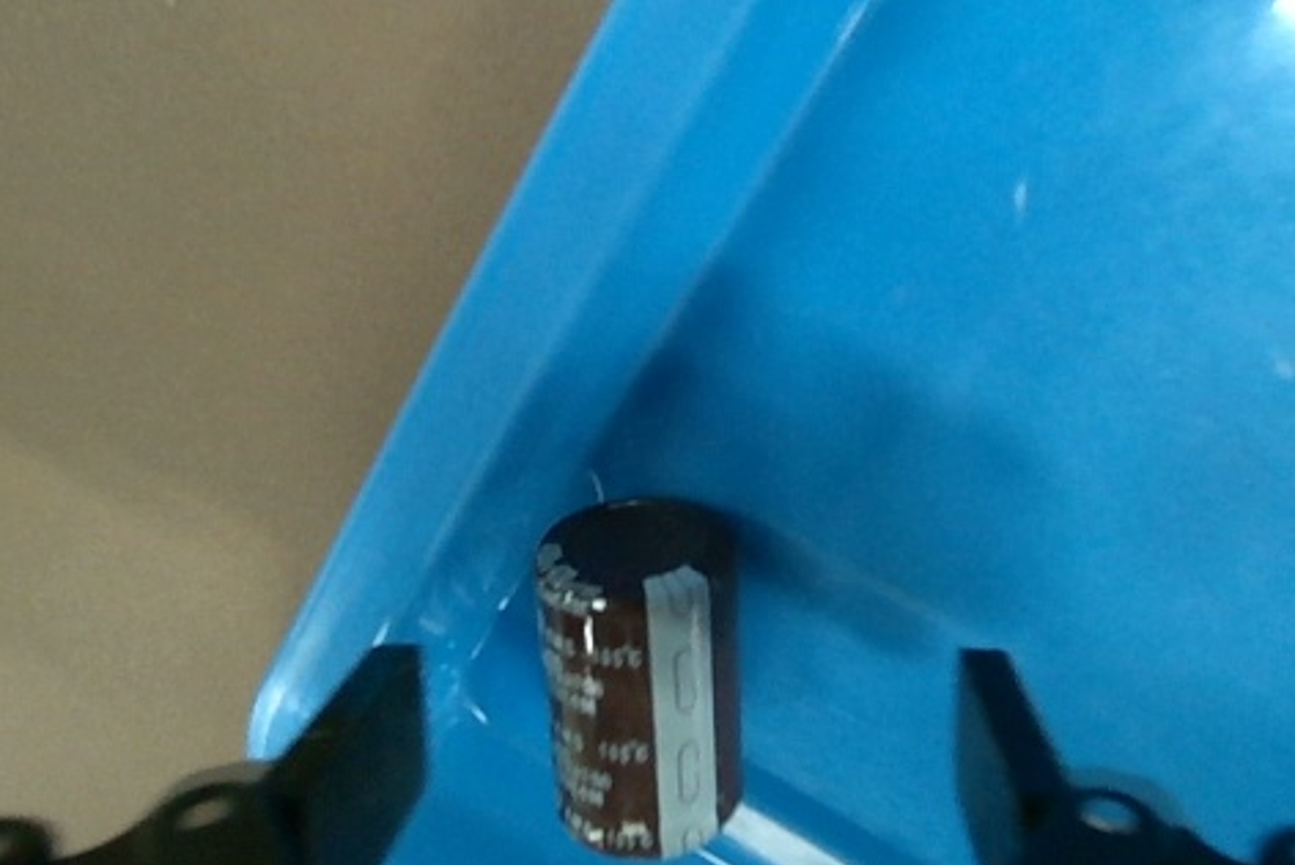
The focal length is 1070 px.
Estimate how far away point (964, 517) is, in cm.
15.8
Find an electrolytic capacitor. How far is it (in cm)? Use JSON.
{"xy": [635, 671], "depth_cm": 14.1}
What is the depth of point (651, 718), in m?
0.143
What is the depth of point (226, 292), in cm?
17.0
